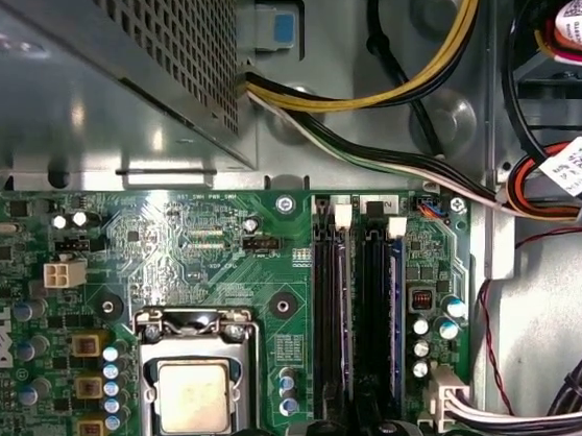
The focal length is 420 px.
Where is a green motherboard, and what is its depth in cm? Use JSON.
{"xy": [102, 398], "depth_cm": 17.6}
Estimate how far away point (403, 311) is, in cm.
15.8
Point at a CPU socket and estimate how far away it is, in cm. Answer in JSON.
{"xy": [197, 352], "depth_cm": 17.4}
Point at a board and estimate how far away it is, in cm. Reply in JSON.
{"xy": [170, 248], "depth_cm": 17.6}
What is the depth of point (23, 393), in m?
0.174
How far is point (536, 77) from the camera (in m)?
0.173
